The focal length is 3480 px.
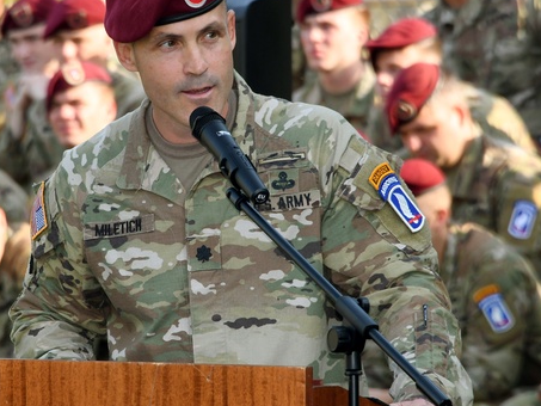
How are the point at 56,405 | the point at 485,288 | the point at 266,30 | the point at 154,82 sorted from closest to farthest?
the point at 56,405 → the point at 154,82 → the point at 266,30 → the point at 485,288

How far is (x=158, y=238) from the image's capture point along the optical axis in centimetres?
573

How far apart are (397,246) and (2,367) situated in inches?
41.4

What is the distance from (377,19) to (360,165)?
1112 centimetres

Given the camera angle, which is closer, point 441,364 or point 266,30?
point 441,364

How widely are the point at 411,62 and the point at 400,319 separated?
7.52m

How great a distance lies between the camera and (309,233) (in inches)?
221

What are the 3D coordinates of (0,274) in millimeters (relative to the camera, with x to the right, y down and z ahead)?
(-959, 253, 12354)

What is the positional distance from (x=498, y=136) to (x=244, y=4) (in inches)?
213

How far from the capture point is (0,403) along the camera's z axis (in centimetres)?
465

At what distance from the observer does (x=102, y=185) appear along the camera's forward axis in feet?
19.1

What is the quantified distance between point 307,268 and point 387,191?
0.93m

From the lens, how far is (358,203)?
18.3ft

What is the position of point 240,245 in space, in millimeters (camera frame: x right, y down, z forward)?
(-49, 69, 5672)

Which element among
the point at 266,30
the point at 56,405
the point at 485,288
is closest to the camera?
the point at 56,405

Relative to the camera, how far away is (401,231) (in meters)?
5.56

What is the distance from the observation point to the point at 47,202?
591 cm

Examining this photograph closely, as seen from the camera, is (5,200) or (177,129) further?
(5,200)

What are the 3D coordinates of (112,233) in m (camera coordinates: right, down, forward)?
(-0.26, 0.05, 5.74)

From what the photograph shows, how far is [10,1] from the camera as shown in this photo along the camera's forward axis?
1717 centimetres

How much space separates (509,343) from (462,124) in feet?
3.65

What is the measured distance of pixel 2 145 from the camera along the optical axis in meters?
14.4

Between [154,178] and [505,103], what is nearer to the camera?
[154,178]
